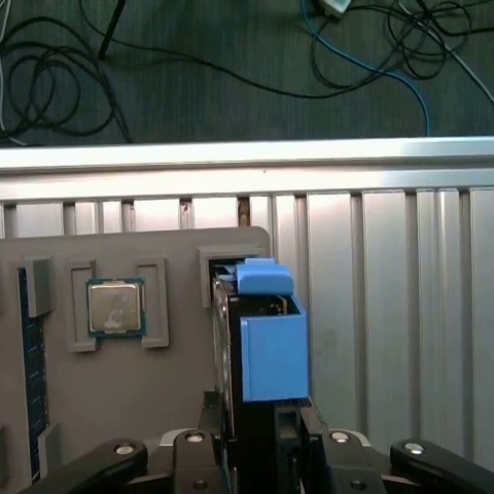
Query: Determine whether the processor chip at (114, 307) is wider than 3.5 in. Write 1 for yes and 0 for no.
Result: 0
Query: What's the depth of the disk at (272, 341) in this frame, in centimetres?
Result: About 13 cm.
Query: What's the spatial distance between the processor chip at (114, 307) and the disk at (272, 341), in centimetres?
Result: About 16 cm.
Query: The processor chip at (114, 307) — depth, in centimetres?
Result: About 26 cm.
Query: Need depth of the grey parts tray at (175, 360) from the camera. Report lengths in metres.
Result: About 0.27 m.
